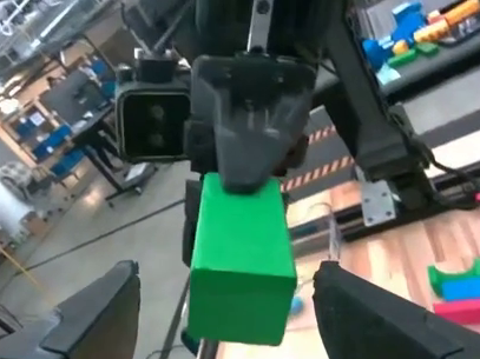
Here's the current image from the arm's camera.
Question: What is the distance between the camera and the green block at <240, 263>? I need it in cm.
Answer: 11 cm

